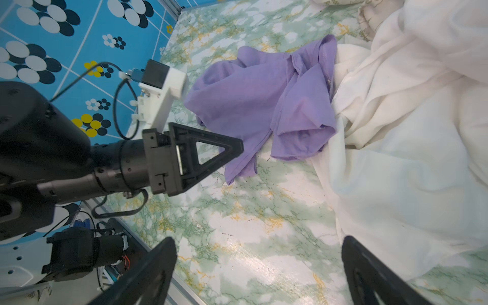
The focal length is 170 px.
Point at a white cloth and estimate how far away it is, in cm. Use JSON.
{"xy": [400, 166], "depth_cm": 14.6}
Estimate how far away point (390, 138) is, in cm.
16.8
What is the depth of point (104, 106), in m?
0.606
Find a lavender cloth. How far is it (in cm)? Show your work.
Location: (263, 93)
Edge pixels: (204, 125), (332, 82)
Size in the image = √((332 − 204)² + (125 − 82)²) = 135 px
Physical size ≈ 27.0 cm
Depth = focal length × physical size / size in the image = 170 × 27.0 / 135 = 34.0 cm
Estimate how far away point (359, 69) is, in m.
0.208
